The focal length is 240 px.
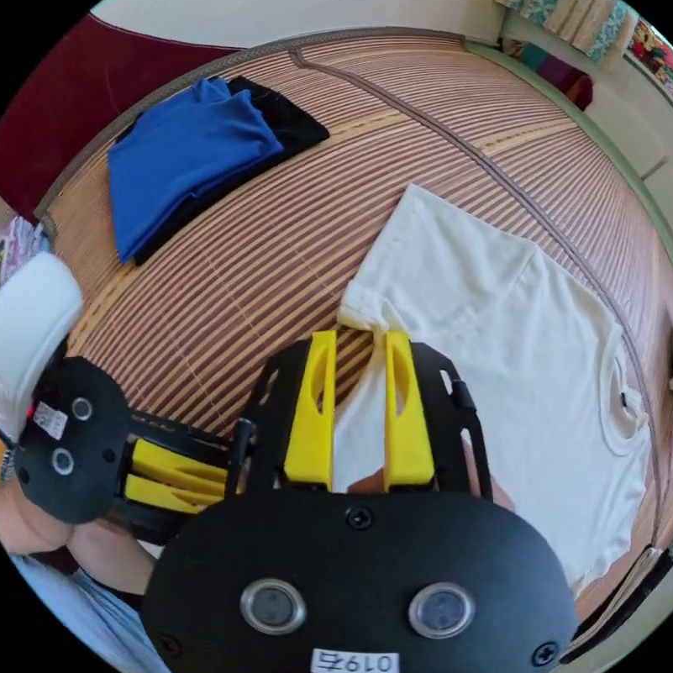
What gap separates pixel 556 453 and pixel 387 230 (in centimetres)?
35.7

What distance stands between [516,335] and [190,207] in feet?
1.509

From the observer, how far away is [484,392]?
0.212m

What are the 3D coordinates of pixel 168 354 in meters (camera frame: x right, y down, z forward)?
(-0.207, 0.022, 0.251)

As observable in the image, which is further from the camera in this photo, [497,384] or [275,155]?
[275,155]

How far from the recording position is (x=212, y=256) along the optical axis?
10.70 inches

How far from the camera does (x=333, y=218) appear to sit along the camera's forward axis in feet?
0.901

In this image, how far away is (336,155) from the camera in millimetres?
298

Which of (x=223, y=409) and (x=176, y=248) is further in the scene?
(x=176, y=248)

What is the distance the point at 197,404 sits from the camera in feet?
0.779

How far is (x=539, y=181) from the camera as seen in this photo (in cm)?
28.2

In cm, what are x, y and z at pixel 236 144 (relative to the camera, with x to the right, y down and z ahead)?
(-15.7, -28.3, 27.1)

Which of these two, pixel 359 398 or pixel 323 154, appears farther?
pixel 323 154

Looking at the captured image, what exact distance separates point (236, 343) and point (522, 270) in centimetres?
35.4

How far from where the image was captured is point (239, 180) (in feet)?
0.942

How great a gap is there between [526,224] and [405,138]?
0.244 m

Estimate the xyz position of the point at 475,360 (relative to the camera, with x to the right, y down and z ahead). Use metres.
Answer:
(0.145, 0.024, 0.219)

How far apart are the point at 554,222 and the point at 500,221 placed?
5.26 inches

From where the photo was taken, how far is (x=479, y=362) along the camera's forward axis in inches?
8.57

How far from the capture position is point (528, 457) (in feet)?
0.642

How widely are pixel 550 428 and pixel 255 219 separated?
0.458 meters
